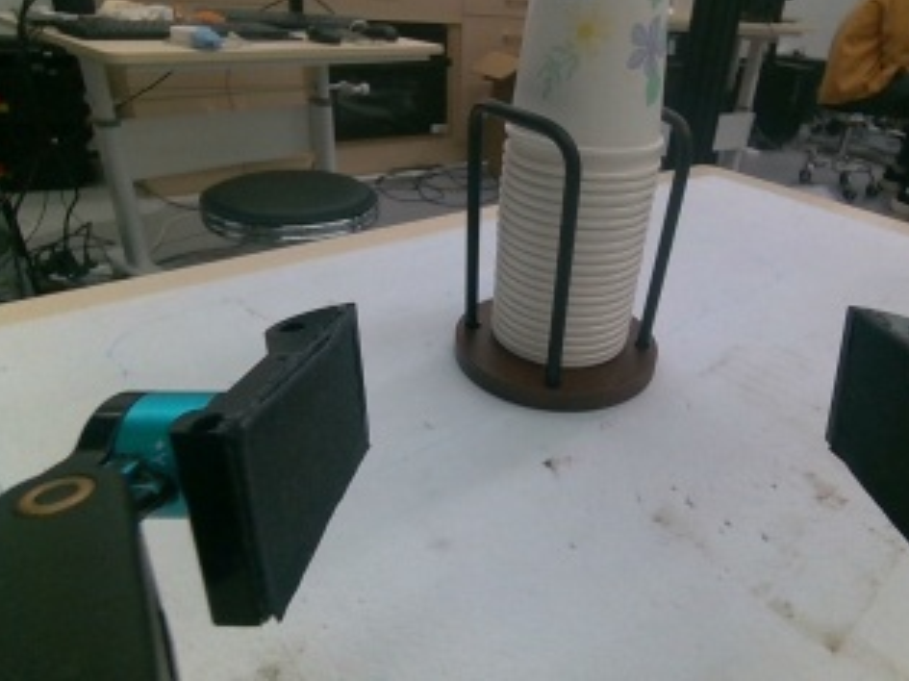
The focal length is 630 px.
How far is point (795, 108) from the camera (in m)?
3.55
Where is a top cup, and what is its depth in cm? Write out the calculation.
Pixel: (590, 67)
Endpoints: (519, 62), (663, 69)
Span in pixels = sqrt((663 - 519)^2 + (69 - 62)^2) = 144 px
Actual span: about 5.9 cm
Depth = focal length * actual span / span in pixels = 630 * 5.9 / 144 = 25.8 cm
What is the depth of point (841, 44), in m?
2.83
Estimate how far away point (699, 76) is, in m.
1.43
